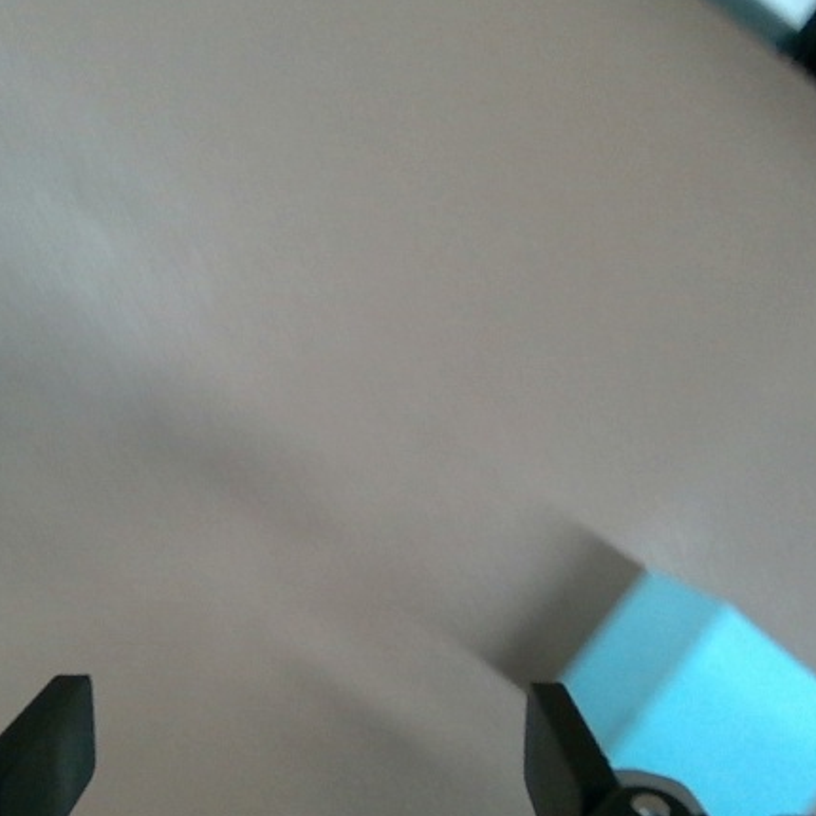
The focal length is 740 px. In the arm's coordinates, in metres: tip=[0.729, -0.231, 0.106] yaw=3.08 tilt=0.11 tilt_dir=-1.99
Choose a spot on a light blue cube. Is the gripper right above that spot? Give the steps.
Light blue cube: pixel (686, 693)
Going straight down, the gripper lands at: (318, 613)
Error right in the picture ≈ 0.110 m
Error up in the picture ≈ -0.014 m
Picture right, in the arm's axes = (cos(yaw), sin(yaw)) = (cos(3.08), sin(3.08)) = (-0.998, 0.062)
Picture up, in the arm's axes = (-sin(yaw), cos(yaw)) = (-0.062, -0.998)
Move = error right * picture right + error up * picture up = 0.110 * (-0.998, 0.062) + (-0.014) * (-0.062, -0.998) = (-0.109, 0.021) m
Target = tip + move = (0.729, -0.231) + (-0.109, 0.021) = (0.620, -0.210) m
Length of the move = sqrt((-0.109)^2 + 0.021^2) = 0.111 m
Lined up (within 0.02 m)? 0.111 >= 0.02, so no
